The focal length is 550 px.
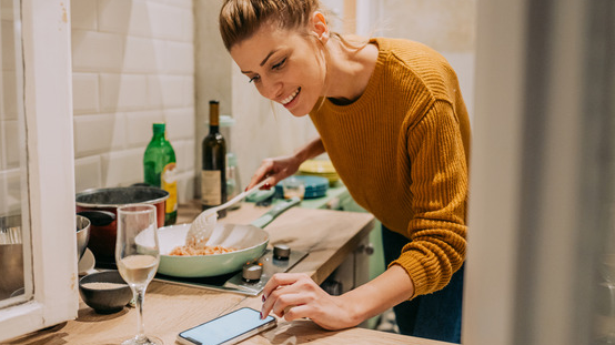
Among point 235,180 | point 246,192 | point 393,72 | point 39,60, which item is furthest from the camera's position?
point 235,180

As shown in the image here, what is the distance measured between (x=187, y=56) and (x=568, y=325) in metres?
1.86

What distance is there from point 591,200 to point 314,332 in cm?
66

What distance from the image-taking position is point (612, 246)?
38 cm

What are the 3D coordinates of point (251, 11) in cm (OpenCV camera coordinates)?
(-13, -36, 122)

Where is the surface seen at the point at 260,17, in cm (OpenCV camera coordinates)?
(-11, -35, 123)

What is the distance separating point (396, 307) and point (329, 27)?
3.40 ft

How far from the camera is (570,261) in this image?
1.27 ft

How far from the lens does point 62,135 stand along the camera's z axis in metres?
0.79

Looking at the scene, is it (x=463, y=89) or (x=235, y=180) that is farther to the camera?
(x=463, y=89)

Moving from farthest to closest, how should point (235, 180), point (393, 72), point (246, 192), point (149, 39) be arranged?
point (235, 180) > point (149, 39) > point (246, 192) > point (393, 72)

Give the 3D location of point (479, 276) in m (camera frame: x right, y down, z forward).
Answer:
(0.13, 0.08, 0.45)

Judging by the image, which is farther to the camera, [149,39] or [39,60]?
[149,39]

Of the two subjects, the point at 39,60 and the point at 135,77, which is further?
the point at 135,77

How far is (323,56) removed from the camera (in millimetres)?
1355

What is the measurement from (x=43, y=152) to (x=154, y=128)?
2.99 feet

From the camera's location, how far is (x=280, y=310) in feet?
3.10

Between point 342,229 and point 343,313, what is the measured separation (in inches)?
28.5

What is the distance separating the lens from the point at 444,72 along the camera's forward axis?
1330mm

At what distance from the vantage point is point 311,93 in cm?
133

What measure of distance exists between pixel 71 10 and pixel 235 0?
558 mm

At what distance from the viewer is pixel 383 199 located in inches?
58.9

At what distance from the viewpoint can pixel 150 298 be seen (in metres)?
1.11
